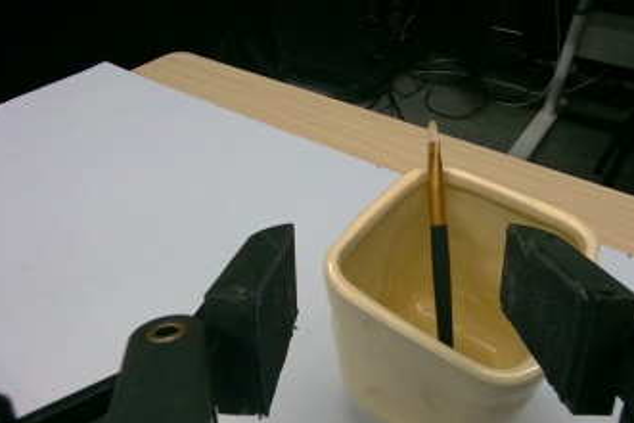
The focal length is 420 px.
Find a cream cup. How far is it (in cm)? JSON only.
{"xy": [439, 381], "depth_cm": 13.0}
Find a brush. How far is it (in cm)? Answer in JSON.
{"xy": [435, 238], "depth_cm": 17.5}
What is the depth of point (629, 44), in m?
1.228
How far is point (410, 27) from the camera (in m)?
1.841
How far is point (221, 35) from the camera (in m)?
1.415
